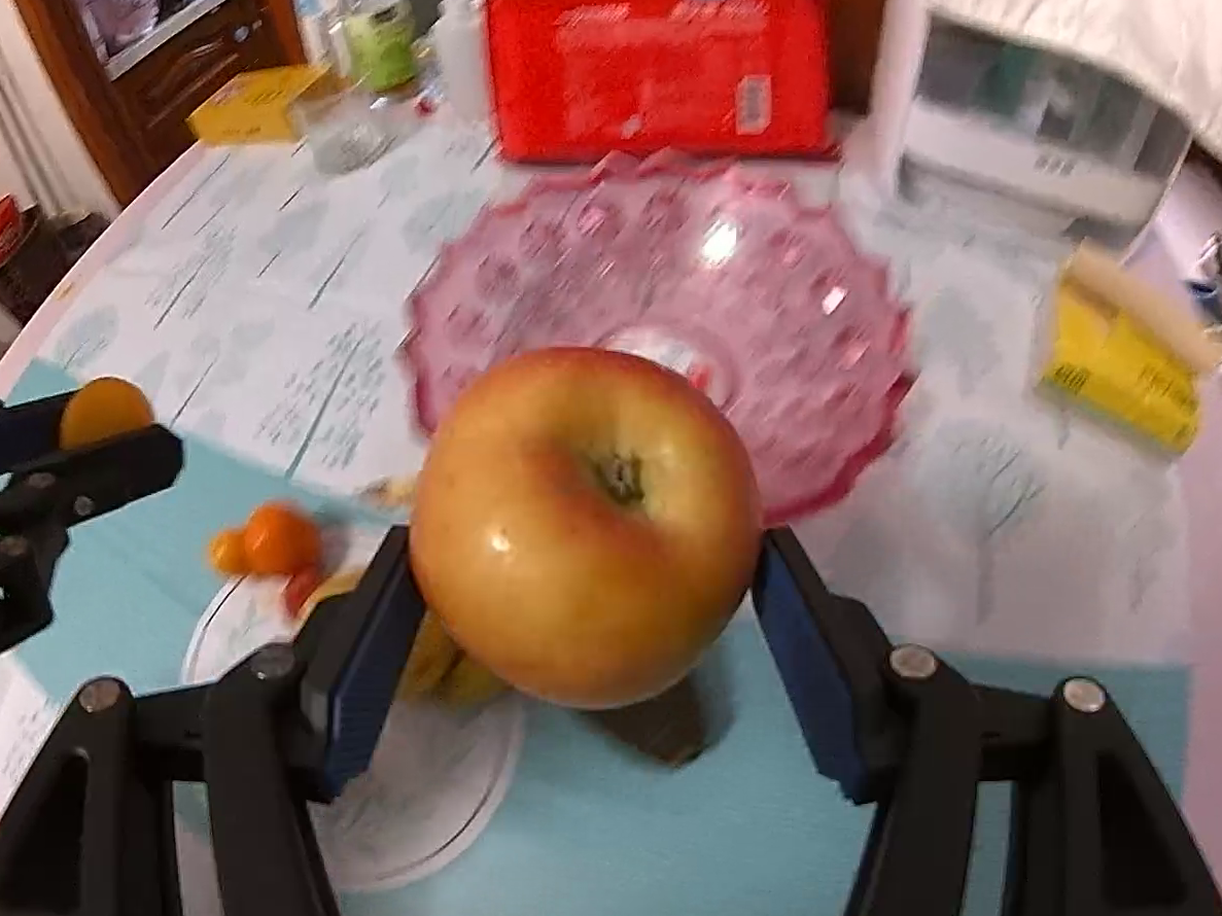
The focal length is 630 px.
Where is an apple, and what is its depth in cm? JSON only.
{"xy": [585, 520], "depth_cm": 8.8}
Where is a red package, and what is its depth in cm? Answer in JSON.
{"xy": [710, 65], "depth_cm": 45.0}
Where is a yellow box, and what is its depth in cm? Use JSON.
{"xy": [253, 107], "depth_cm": 60.3}
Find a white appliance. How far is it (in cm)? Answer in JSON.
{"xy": [1059, 46], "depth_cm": 26.5}
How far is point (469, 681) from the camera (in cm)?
26.2
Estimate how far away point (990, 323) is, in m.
0.389
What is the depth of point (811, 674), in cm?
8.3
